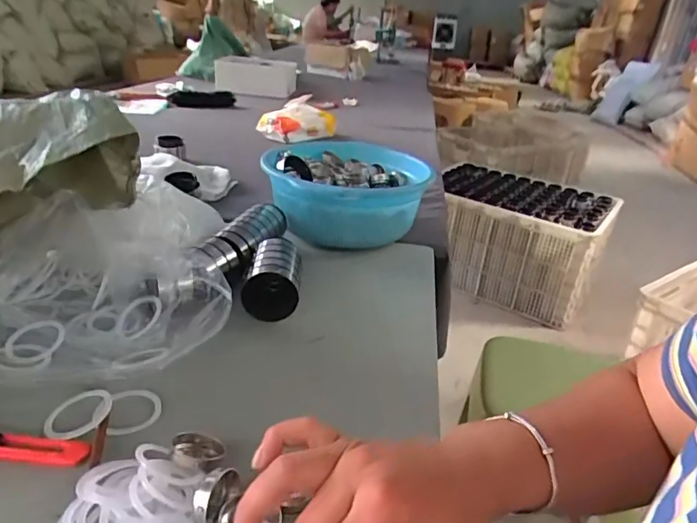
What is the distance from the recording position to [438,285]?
2.680 feet

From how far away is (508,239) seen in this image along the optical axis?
204.6 cm

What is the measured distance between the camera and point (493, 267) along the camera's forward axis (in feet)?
6.779

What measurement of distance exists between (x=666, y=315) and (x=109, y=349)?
1.413 metres

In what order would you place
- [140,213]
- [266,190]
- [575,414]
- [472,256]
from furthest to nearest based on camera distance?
[472,256], [266,190], [140,213], [575,414]

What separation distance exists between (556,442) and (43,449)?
409 mm

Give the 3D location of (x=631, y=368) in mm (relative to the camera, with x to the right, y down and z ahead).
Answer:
(236, 89, 429)

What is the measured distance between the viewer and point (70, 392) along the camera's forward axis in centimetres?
49.5

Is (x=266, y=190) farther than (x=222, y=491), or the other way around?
(x=266, y=190)

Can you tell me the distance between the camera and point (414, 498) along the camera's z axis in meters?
0.264

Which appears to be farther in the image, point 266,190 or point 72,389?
point 266,190

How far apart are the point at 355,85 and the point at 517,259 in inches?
52.95

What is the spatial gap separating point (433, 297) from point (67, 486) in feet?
1.757

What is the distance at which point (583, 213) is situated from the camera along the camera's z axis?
6.650 ft

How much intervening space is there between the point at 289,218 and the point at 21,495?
0.497 metres

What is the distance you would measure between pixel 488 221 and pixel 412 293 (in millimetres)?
1392

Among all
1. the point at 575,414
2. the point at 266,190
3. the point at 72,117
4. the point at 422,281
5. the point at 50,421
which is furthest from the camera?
the point at 266,190

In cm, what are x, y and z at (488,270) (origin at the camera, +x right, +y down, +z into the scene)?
(56.3, 3.4, 207.1)

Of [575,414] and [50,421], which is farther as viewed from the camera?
[50,421]

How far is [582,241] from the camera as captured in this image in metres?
1.851

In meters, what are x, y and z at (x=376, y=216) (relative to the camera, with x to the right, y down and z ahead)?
(0.043, -0.068, 0.781)

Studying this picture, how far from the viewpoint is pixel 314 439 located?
31.2 centimetres

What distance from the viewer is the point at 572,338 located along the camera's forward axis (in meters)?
1.952
